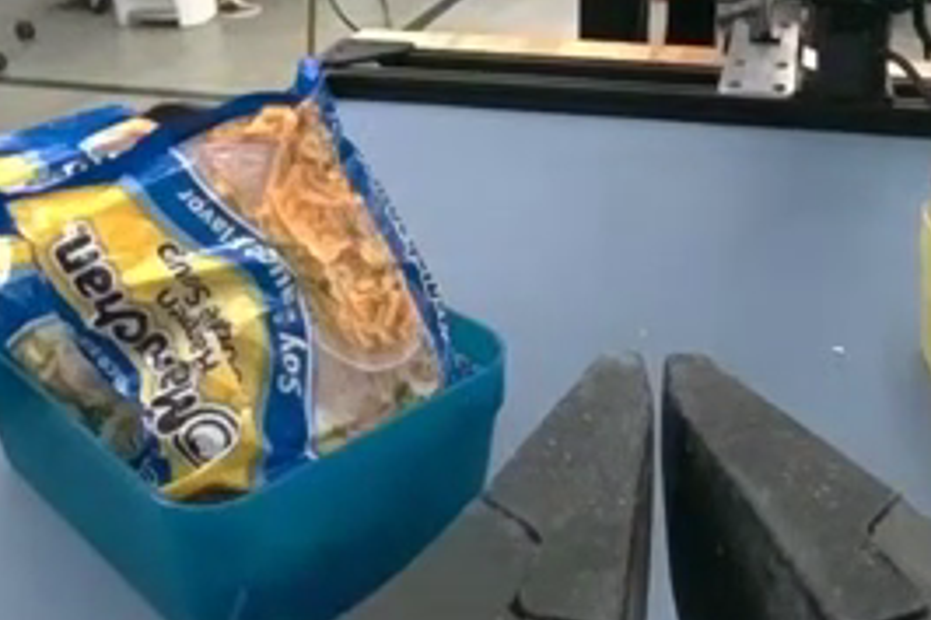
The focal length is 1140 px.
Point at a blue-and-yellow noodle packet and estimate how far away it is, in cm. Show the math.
Pixel: (236, 295)
Edge pixels: (44, 376), (389, 213)
Span in the image = sqrt((389 - 44)^2 + (376 - 213)^2) = 382 px
Actual span ≈ 12.1 cm
Distance = focal length * actual span / span in the image = 1140 * 12.1 / 382 = 36.1 cm
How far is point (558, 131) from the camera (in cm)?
74.9
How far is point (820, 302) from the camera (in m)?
0.540
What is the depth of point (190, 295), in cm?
34.4
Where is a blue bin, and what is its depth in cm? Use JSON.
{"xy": [257, 562], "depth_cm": 31.8}
